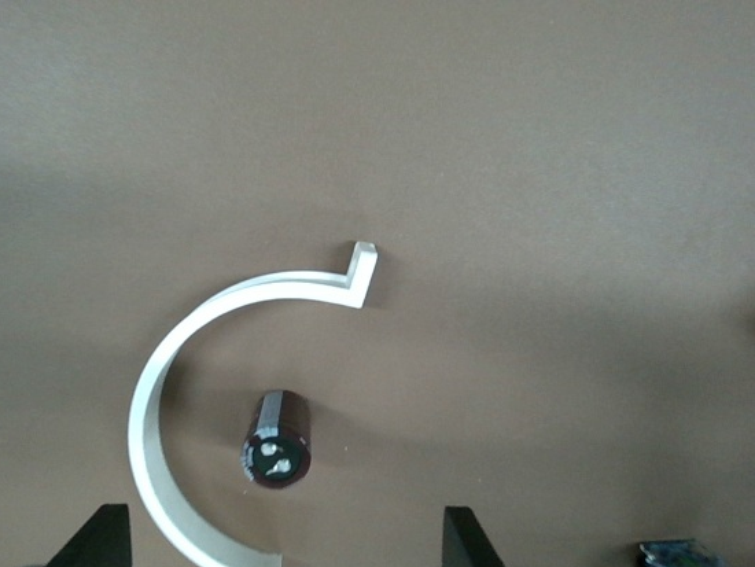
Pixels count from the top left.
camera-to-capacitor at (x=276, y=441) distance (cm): 22.0
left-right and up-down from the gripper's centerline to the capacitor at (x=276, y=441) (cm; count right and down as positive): (-0.8, -1.4)
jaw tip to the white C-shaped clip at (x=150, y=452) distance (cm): 11.4
